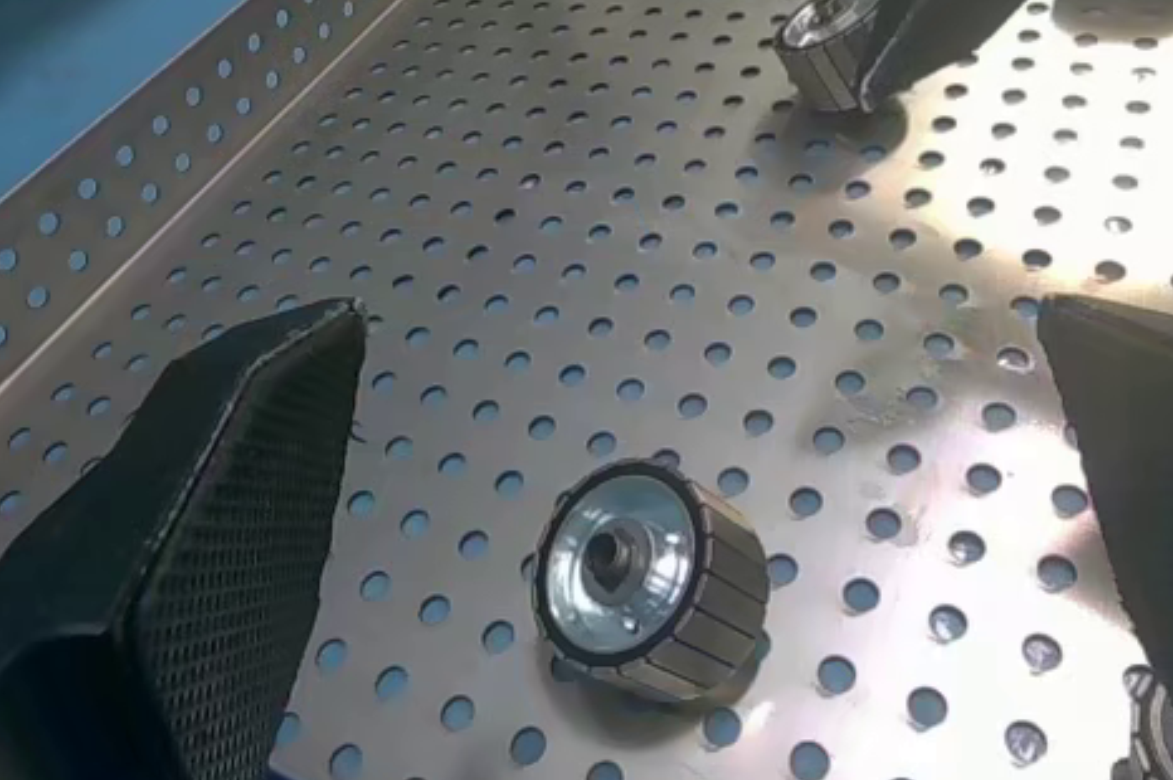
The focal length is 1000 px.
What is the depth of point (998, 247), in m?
0.229
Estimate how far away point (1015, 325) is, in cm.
21.2
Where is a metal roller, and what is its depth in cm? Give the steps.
Pixel: (653, 567)
Endpoints: (548, 531), (757, 635)
Apparent span = sqrt((757 - 548)^2 + (635 - 531)^2) = 233 px
Physical span: about 4.0 cm
Depth = focal length * physical span / apparent span = 1000 * 4.0 / 233 = 17.2 cm
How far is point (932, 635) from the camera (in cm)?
17.0
